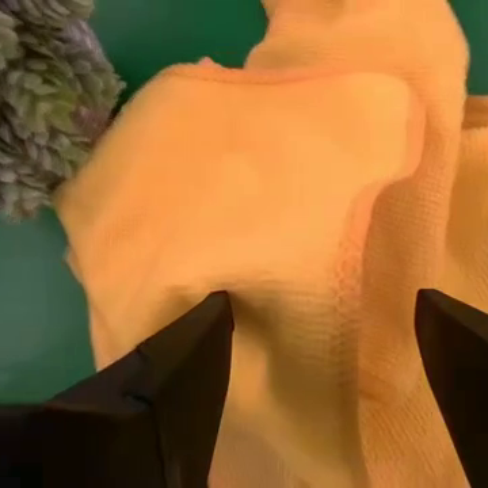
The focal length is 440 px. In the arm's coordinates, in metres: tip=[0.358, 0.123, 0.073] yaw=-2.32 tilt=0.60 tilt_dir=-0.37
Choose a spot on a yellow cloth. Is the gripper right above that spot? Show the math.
Yellow cloth: pixel (305, 182)
Where the gripper would land: (321, 317)
Gap right in the picture ≈ -0.006 m
Gap up in the picture ≈ 0.042 m
Picture right, in the arm's axes = (cos(yaw), sin(yaw)) = (cos(-2.32), sin(-2.32)) = (-0.681, -0.732)
Picture up, in the arm's axes = (-sin(yaw), cos(yaw)) = (0.732, -0.681)
Move = gap right * picture right + gap up * picture up = -0.006 * (-0.681, -0.732) + 0.042 * (0.732, -0.681) = (0.035, -0.024) m
Goal = tip + move = (0.358, 0.123) + (0.035, -0.024) = (0.393, 0.099) m
Length of the move = sqrt(0.035^2 + (-0.024)^2) = 0.042 m
Lined up (within 0.02 m)? 0.042 >= 0.02, so no
